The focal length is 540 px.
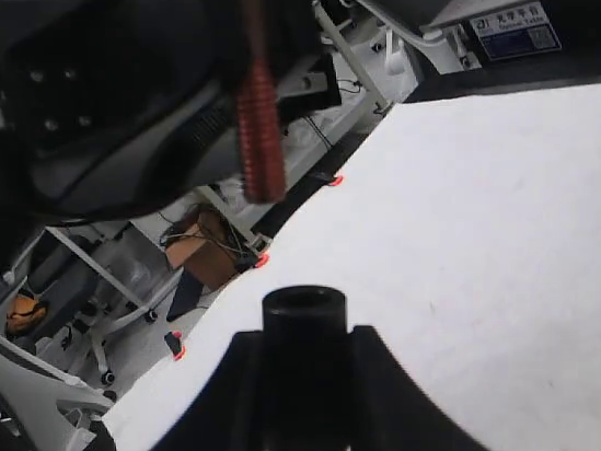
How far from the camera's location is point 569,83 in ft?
1.849

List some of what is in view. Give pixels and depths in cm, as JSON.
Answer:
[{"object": "black sleeve", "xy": [303, 381], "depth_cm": 10.6}]

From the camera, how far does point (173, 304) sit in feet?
8.513

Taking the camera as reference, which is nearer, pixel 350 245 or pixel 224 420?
pixel 224 420

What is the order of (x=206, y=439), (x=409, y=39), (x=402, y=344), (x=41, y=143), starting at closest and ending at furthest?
(x=206, y=439) < (x=41, y=143) < (x=402, y=344) < (x=409, y=39)

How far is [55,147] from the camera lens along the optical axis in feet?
0.448

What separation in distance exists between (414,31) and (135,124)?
1223mm

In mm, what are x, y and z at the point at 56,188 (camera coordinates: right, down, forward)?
(-64, -10, 141)

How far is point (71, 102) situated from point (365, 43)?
342.3 cm

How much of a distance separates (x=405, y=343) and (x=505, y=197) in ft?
0.544

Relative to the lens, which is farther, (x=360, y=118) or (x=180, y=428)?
(x=360, y=118)

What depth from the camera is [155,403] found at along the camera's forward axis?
2.034 ft

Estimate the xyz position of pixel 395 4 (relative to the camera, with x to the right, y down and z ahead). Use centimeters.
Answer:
(21.5, -49.8, 120.9)

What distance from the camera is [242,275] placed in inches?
28.02

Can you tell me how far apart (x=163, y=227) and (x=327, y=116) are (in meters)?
0.952

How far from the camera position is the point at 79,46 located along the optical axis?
5.11 inches

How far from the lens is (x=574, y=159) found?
467mm

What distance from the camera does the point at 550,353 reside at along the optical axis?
34.7 centimetres
